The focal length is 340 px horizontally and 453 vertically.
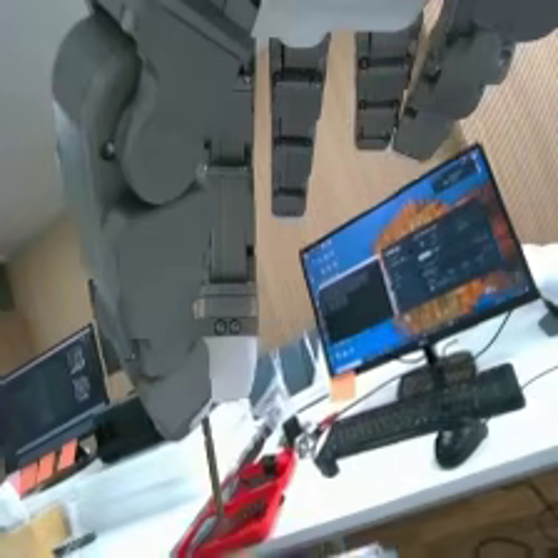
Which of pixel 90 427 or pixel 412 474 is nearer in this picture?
pixel 412 474

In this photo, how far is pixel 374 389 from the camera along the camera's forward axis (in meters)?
1.063

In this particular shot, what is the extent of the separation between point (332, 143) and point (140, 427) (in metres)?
2.131

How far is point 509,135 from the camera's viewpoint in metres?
2.091

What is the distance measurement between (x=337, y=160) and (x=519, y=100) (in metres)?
1.187

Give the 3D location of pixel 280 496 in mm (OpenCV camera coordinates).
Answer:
(-5, 355, 730)

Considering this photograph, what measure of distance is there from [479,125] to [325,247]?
66.61 inches

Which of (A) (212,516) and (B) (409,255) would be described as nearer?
(A) (212,516)

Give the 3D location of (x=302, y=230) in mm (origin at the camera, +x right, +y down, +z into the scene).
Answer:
(161, -287, 2756)

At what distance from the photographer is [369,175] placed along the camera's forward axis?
2597mm

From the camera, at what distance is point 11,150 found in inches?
119.87

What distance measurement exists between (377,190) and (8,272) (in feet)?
13.735

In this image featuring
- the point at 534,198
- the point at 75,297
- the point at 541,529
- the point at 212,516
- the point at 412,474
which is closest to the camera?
the point at 412,474

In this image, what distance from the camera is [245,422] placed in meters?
1.269

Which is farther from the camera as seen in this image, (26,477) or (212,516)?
(26,477)

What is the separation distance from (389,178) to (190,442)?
2.102m

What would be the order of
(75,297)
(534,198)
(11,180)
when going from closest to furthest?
(534,198)
(11,180)
(75,297)

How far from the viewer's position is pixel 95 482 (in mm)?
1130

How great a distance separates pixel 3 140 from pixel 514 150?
397.7cm

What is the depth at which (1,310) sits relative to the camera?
3.804 metres

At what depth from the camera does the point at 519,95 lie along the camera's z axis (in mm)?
2067

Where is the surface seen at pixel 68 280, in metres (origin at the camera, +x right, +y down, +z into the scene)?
(-2.351, 0.021, 3.721)

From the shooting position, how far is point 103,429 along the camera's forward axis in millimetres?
1160
